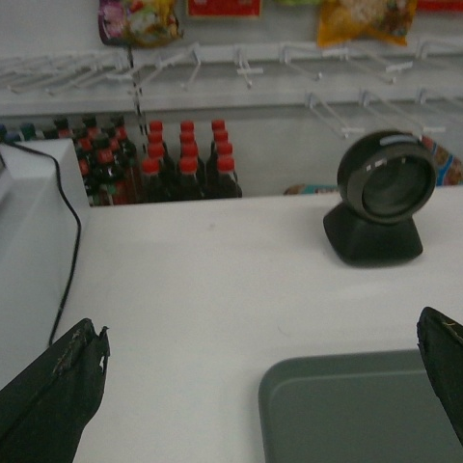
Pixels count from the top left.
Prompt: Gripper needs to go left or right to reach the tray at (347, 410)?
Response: right

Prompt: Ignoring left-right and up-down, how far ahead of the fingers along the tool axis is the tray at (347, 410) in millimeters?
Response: 104 millimetres

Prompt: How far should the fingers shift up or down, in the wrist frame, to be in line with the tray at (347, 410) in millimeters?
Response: down 184 millimetres

